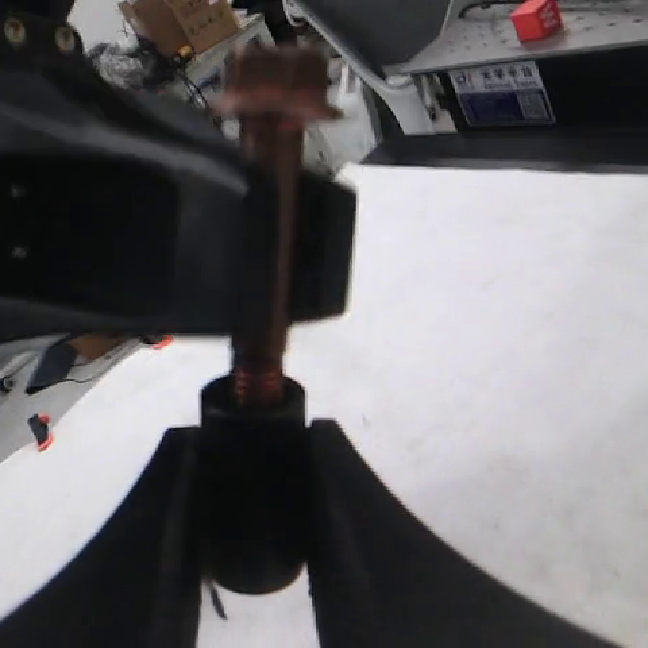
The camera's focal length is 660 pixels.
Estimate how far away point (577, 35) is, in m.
0.600
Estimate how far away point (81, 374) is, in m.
2.759
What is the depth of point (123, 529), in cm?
9.0
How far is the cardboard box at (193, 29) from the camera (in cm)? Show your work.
Actual span ≈ 35.5 cm
Endpoints: (134, 29), (238, 29)
Span in the image = 238 − 134 = 104 px
Distance from the camera = focal length × actual span ÷ span in the image = 660 × 35.5 ÷ 104 = 225.3 cm
